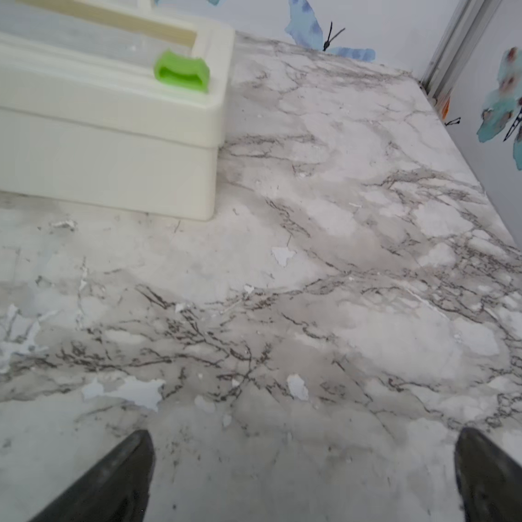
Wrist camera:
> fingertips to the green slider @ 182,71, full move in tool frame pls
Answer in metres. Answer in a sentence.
Move 0.051 metres to the left, 0.101 metres up and 0.094 metres forward.
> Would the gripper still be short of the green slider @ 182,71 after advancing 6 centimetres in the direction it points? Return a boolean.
True
